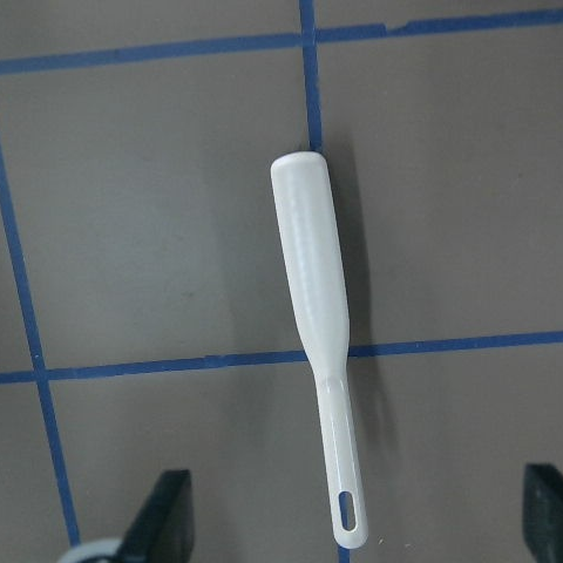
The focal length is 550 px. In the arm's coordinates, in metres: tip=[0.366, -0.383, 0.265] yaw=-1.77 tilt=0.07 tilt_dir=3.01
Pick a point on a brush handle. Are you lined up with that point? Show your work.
Brush handle: at (300, 176)
Going straight down, the gripper lands at: (332, 311)
Error right in the image ≈ -0.020 m
Error up in the image ≈ 0.092 m
Image right, in the arm's axes = (cos(yaw), sin(yaw)) = (cos(-1.77), sin(-1.77)) = (-0.198, -0.980)
Image up, in the arm's axes = (-sin(yaw), cos(yaw)) = (0.980, -0.198)
Move = error right × image right + error up × image up = -0.020 × (-0.198, -0.980) + 0.092 × (0.980, -0.198) = (0.094, 0.001) m
Target = tip + move = (0.366, -0.383) + (0.094, 0.001) = (0.460, -0.382) m
Length of the move = √(0.094² + 0.001²) = 0.094 m
Lined up (within 0.02 m)? 0.094 ≥ 0.02, so no
